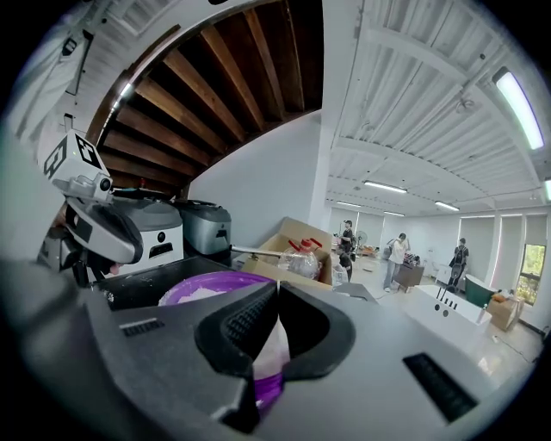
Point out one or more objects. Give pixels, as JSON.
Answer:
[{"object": "pale scoop", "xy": [274, 349]}]

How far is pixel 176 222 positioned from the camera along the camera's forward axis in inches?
24.33

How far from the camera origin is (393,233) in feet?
13.753

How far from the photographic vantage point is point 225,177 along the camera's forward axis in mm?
1535

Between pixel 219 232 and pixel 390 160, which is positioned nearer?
pixel 219 232

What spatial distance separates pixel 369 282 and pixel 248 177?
4.127 metres

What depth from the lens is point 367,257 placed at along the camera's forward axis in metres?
4.713

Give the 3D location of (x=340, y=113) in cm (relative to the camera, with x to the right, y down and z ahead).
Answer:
(68.4, -118.0, 114.2)

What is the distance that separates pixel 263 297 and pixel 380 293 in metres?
3.920

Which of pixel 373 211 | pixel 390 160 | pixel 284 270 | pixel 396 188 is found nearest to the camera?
pixel 284 270

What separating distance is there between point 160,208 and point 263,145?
1.318 meters

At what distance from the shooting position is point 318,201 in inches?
66.32

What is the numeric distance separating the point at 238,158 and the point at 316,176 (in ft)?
3.165

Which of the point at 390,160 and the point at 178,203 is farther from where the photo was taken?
the point at 390,160

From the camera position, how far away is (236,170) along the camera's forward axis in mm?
1512

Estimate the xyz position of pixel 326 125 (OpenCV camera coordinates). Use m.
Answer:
(0.602, -1.186, 1.394)

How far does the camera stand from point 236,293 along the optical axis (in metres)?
0.084

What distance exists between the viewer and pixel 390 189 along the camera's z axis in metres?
2.646
